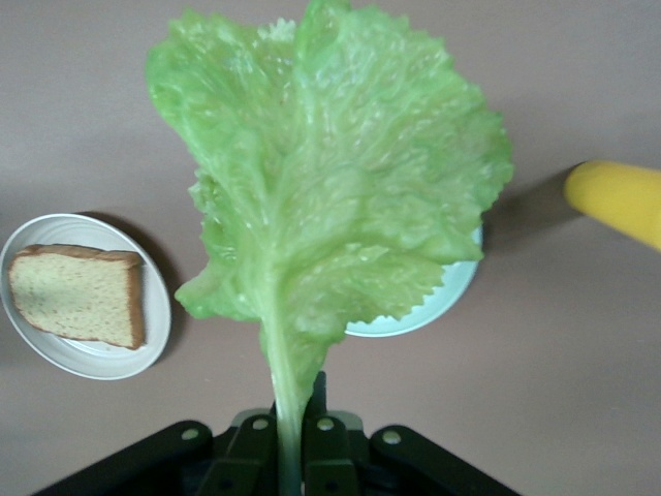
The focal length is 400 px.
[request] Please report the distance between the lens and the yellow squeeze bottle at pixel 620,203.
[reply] 27.5 cm
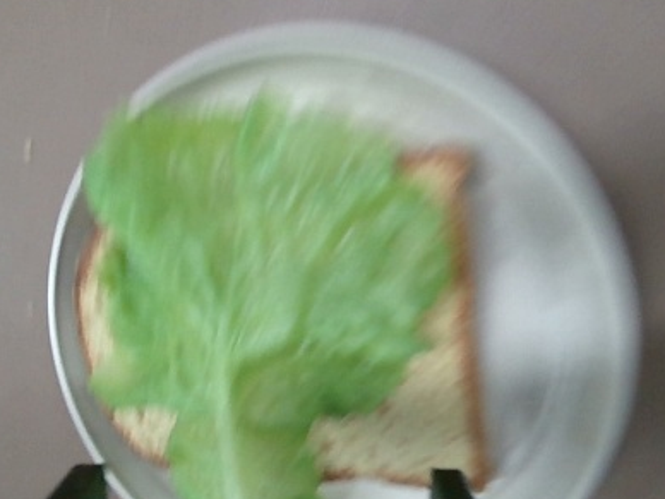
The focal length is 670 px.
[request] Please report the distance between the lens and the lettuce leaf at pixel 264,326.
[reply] 19.1 cm
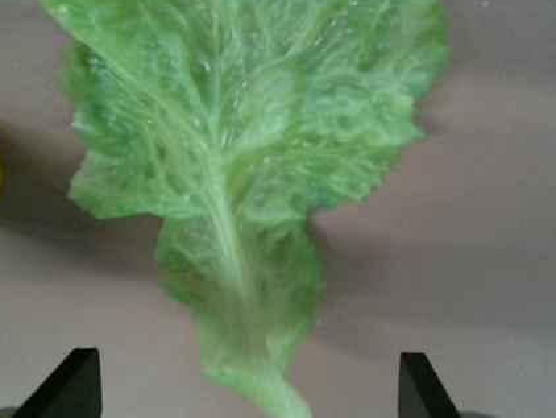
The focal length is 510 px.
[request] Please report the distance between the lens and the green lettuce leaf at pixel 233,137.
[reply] 14.7 cm
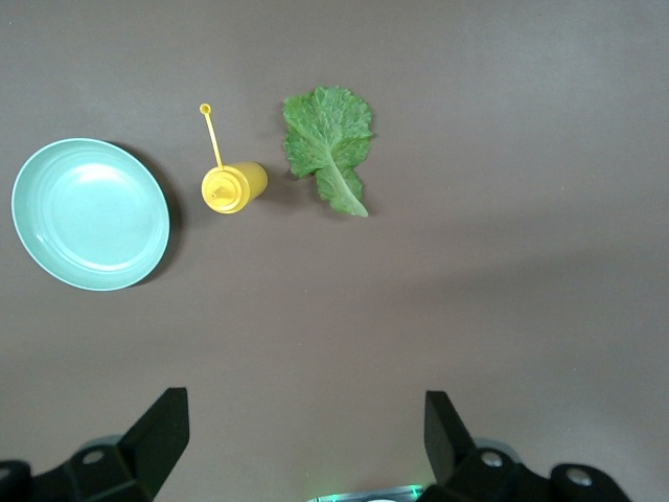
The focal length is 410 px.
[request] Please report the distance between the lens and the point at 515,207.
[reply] 55.2 cm
